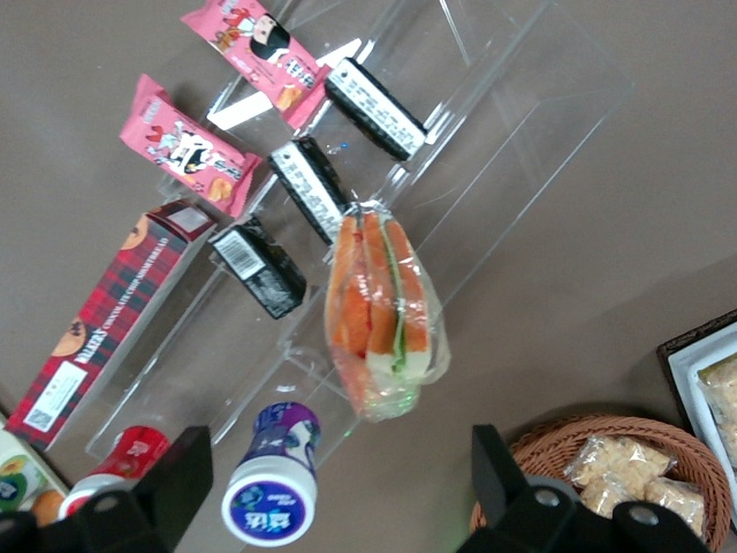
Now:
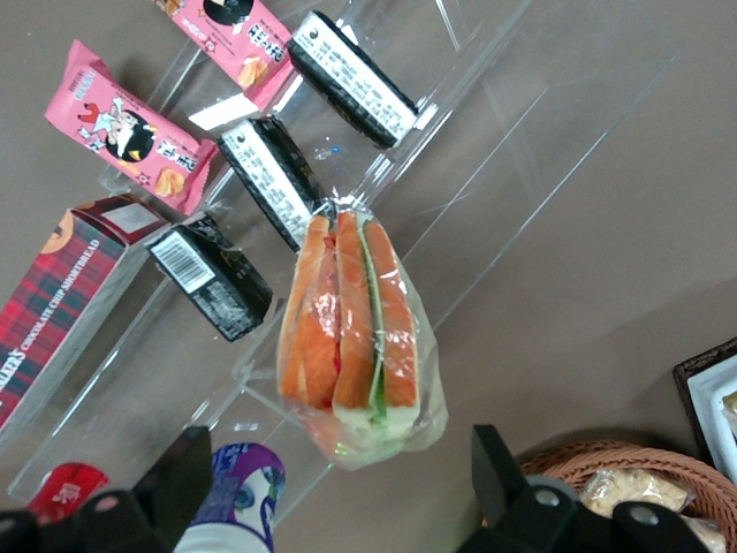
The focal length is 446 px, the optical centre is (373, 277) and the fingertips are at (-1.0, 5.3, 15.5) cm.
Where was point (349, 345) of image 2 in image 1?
[377, 310]
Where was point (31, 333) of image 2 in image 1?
[111, 315]
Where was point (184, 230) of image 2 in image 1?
[241, 229]
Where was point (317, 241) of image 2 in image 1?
[348, 236]
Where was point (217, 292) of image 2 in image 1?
[265, 278]
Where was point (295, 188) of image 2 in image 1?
[329, 194]
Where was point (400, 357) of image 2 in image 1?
[416, 316]
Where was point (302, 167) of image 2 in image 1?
[333, 177]
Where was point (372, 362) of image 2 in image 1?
[395, 323]
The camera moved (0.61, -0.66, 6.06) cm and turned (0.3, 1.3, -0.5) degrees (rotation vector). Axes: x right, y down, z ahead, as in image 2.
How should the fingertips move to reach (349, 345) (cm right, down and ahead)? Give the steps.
In image 1: (377, 310)
Lens distortion: small
With the camera's turn undone = (377, 310) rotated by (-0.3, -1.3, 0.5) degrees = (367, 312)
Parallax in y = 312 - 345 = -33 px
Pixels from centre = 312 - 277 = 35 px
Depth = (focal length * move down - pixels from centre * move ahead) / parallax = (446 * (-0.66) - 35 * 6.06) / (-33) = (-294.36 - 212.1) / (-33) = -506.46 / (-33) = 15.3 cm
Right of the camera = (x - centre x) * depth / focal length = (349 - 373) * 15.3 / 446 = -0.8 cm
Down from the camera = (y - centre y) * depth / focal length = (345 - 277) * 15.3 / 446 = 2.3 cm
Offset = (right, down, depth) - fingertips = (-0.8, 2.3, 15.3) - (-1.0, 5.3, 15.5) = (0.2, -3.0, -0.2) cm
If I closed now, would that point be between the fingertips? no
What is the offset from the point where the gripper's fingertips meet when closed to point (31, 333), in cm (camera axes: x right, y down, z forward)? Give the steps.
In image 1: (111, 315)
Lens distortion: small
With the camera's turn undone = (111, 315) rotated by (-0.3, -1.3, 0.5) degrees = (97, 316)
Parallax in x = 97 - 31 = 66 px
Pixels from centre = 97 - 373 = -276 px
Depth = (focal length * move right - pixels from centre * move ahead) / parallax = (446 * 0.61 - (-276) * 6.06) / 66 = (272.06 - (-1672.56)) / 66 = 1944.62 / 66 = 29.5 cm
Right of the camera ~ -23.0 cm
Down from the camera ~ 3.8 cm
Offset = (right, down, depth) - fingertips = (-23.0, 3.8, 29.5) - (-1.0, 5.3, 15.5) = (-22.0, -1.5, 14.0) cm
If I closed now, would that point be between the fingertips? no
